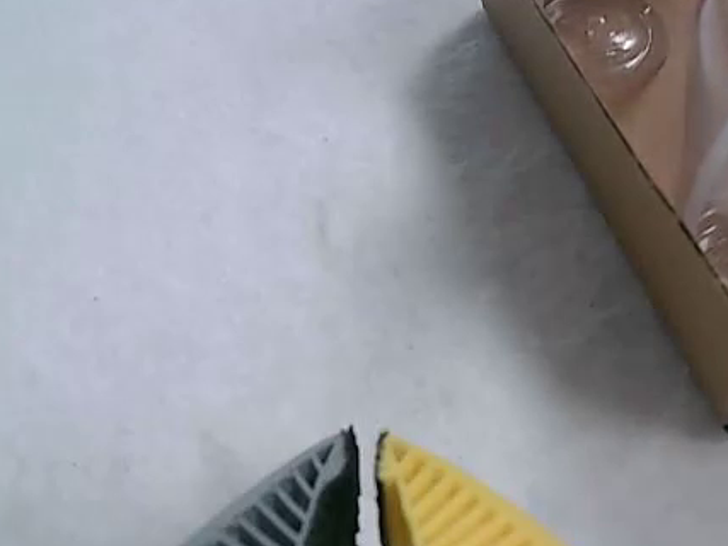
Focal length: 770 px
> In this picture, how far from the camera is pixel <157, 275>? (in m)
Roughly 0.229 meters from the viewpoint.
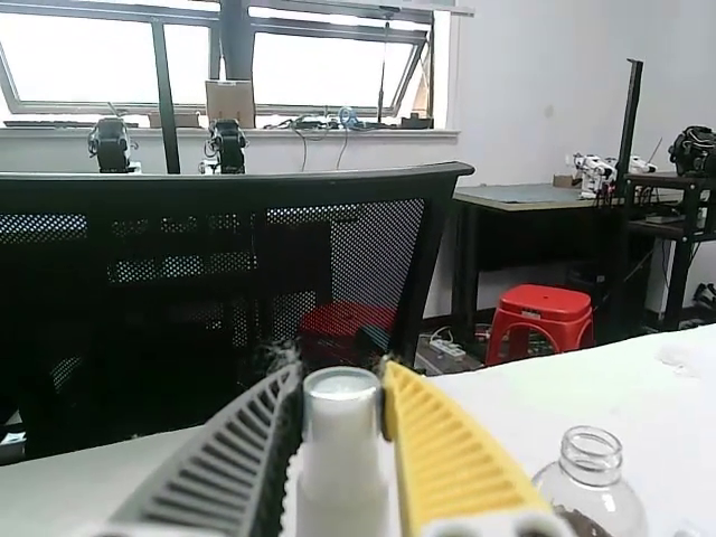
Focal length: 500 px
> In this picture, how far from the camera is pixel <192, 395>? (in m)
Roughly 0.540 meters from the viewpoint.
